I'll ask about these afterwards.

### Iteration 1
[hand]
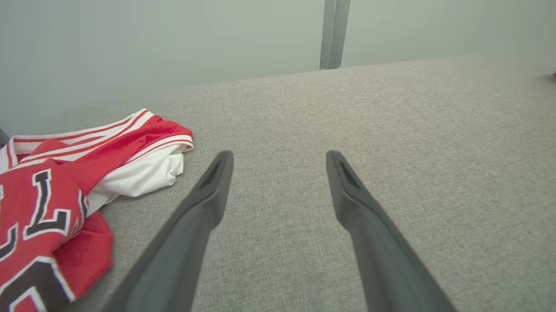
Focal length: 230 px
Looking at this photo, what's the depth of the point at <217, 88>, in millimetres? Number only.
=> 370

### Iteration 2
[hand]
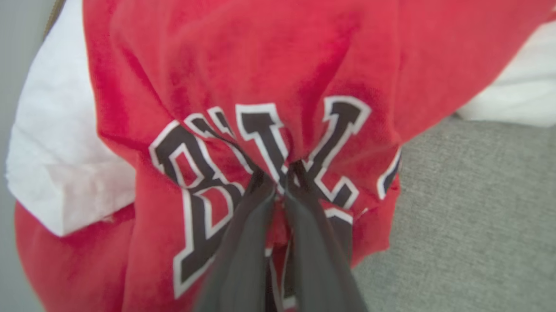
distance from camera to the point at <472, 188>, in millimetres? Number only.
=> 93
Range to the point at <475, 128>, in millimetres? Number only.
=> 91
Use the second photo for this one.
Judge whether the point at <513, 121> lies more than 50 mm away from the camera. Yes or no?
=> yes

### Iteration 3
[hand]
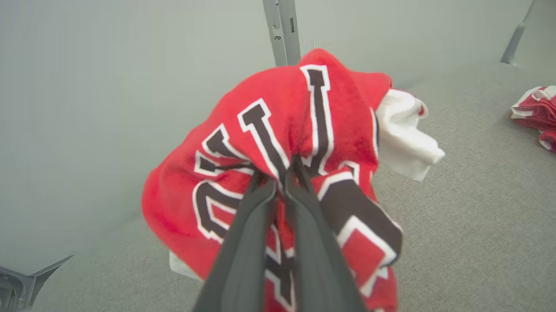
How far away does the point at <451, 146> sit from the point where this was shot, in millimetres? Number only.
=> 383

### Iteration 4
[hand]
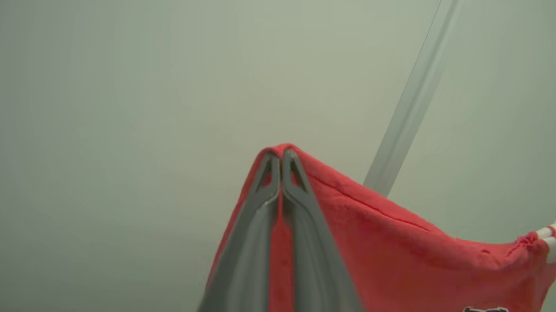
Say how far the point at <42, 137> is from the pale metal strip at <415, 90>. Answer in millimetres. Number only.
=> 740
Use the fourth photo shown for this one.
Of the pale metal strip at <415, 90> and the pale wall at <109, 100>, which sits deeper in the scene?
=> pale metal strip
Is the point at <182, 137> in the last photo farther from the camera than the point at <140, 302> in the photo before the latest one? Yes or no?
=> yes

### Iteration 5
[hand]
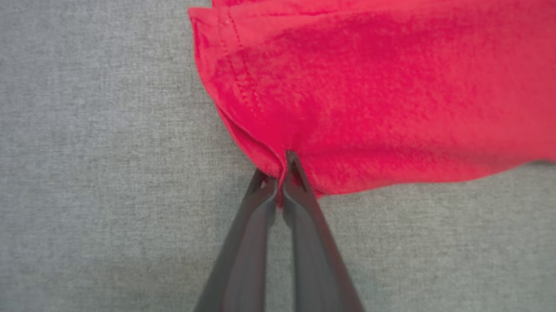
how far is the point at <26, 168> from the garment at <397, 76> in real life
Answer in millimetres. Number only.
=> 172
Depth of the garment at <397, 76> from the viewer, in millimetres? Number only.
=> 99
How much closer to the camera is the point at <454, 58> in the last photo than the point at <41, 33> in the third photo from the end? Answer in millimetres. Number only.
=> 275
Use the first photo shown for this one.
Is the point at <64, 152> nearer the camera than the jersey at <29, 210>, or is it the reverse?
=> jersey at <29, 210>
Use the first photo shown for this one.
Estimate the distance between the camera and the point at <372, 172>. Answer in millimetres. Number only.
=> 222
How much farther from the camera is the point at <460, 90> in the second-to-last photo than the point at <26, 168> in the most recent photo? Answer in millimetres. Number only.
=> 433
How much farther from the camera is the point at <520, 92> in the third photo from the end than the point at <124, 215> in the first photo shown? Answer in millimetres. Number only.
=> 257
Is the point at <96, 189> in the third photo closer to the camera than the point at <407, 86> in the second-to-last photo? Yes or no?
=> no
